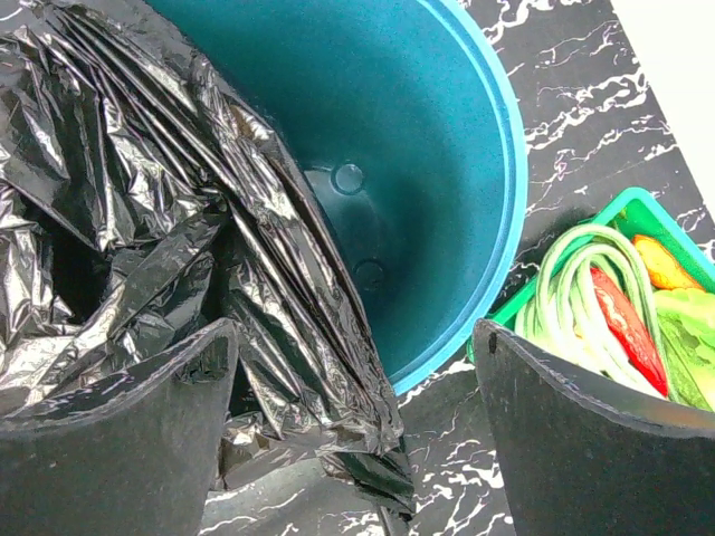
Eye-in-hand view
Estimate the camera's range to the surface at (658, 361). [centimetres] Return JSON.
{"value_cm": 41.9}

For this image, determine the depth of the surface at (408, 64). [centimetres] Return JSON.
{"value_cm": 26.7}

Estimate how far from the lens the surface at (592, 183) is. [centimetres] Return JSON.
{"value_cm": 50.0}

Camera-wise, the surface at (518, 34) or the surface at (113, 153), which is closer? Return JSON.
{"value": "surface at (113, 153)"}

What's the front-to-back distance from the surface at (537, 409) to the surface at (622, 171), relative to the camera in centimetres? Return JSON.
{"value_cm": 40.8}

